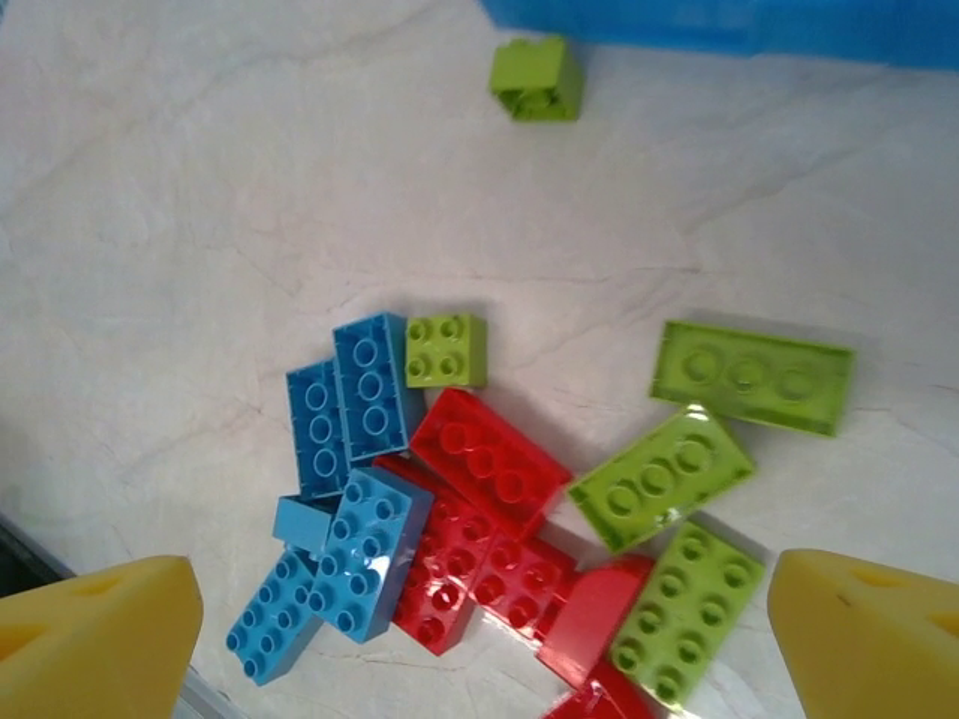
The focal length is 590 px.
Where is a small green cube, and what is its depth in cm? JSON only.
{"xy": [538, 77], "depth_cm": 24.0}
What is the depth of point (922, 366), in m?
0.198
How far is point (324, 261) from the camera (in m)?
0.319
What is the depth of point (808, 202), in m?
0.219
